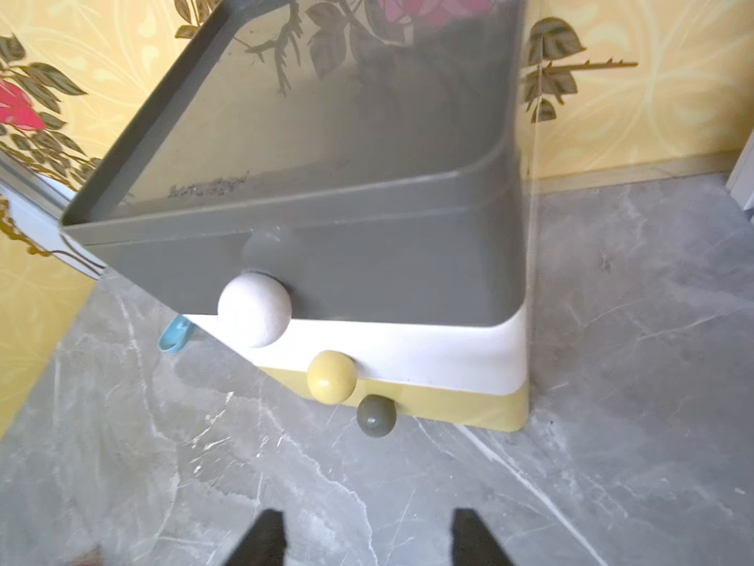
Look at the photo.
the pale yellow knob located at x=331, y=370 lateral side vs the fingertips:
left
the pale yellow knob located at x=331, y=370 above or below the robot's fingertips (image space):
above
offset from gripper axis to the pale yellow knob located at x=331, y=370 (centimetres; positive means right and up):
(-1.8, -2.3)
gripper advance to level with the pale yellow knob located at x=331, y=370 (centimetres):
10.4
